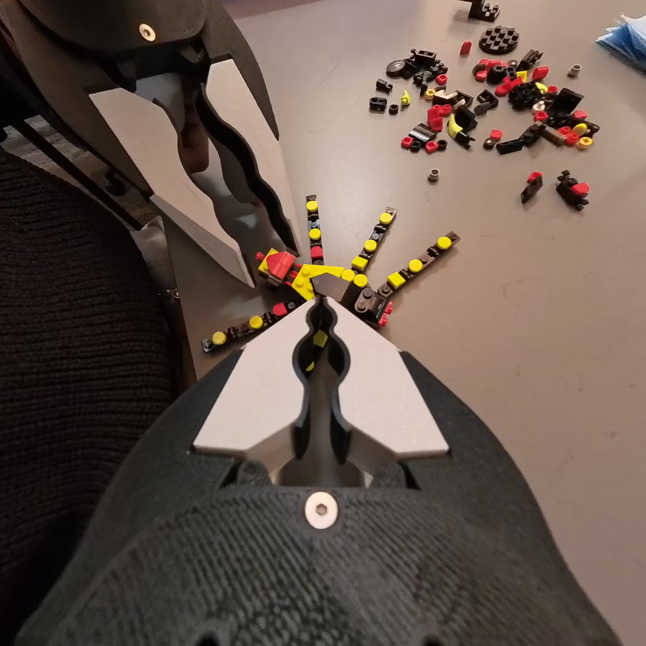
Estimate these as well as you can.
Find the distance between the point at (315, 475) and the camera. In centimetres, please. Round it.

roughly 15cm

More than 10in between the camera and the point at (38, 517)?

no

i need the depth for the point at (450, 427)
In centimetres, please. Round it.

roughly 7cm

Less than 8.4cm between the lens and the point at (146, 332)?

no

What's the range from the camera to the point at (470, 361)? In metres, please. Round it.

roughly 0.16m

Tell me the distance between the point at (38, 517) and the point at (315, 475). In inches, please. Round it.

roughly 5in

